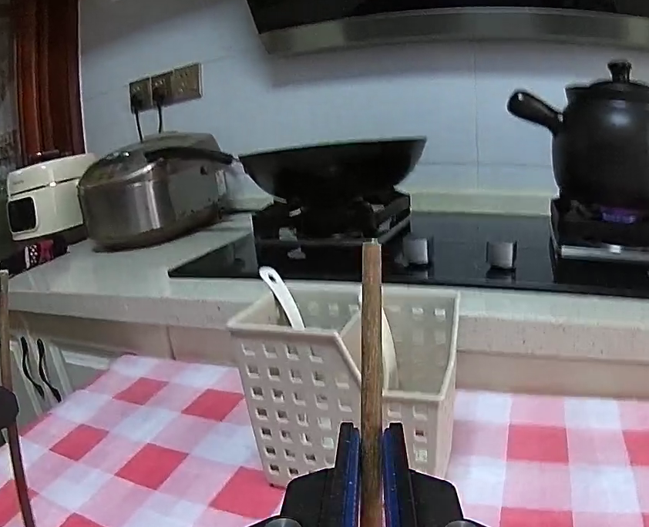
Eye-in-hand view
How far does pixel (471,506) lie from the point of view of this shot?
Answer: 31.0 centimetres
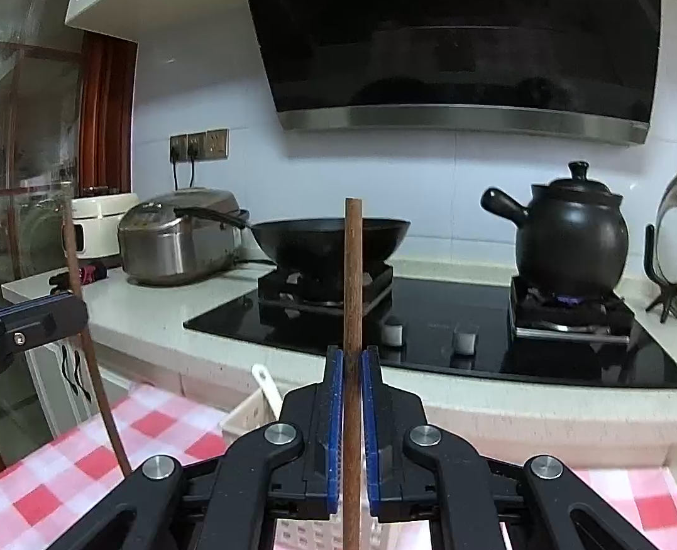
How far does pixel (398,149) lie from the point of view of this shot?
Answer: 94.4 centimetres
